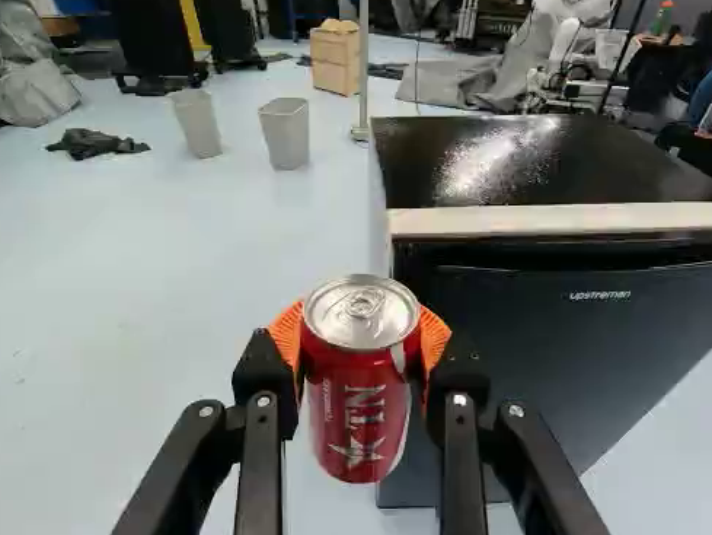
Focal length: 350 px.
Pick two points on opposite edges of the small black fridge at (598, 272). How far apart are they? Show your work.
True size ≈ 57.1 cm
Endpoints: (441, 117), (693, 365)
Apparent size = √((693 − 441)² + (365 − 117)²) = 354 px
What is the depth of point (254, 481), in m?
0.099
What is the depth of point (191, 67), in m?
3.759
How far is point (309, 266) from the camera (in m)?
1.529
